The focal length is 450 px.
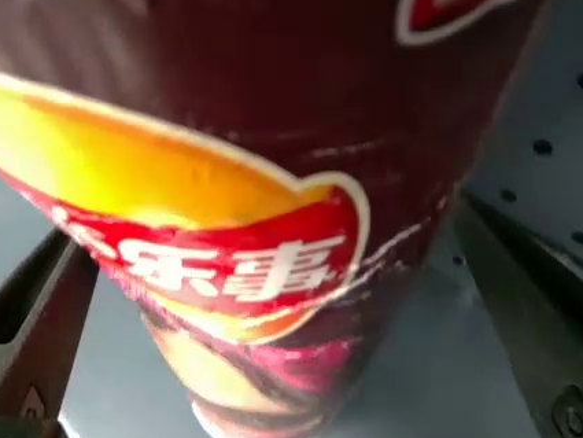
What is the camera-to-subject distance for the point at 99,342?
0.212 meters

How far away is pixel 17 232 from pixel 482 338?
0.820ft

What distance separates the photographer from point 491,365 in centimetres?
20.4

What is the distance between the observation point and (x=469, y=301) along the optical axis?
213 millimetres

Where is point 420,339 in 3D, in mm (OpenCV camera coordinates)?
(58, 55, 209)

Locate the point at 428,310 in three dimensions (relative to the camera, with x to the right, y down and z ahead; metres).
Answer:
(0.063, 0.042, 0.212)

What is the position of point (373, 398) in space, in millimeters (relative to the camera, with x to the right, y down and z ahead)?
(35, 79, 198)

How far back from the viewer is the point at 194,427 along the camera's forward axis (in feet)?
0.633

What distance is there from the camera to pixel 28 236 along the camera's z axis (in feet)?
0.787

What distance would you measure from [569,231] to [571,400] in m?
0.108

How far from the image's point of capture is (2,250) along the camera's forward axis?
0.238 m

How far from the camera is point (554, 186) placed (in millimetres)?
164

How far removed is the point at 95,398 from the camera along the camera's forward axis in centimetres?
19.9

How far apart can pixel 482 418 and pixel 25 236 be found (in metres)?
0.247

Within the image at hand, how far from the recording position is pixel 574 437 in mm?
81

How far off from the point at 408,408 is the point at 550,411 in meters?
0.119

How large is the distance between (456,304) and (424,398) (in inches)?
1.77
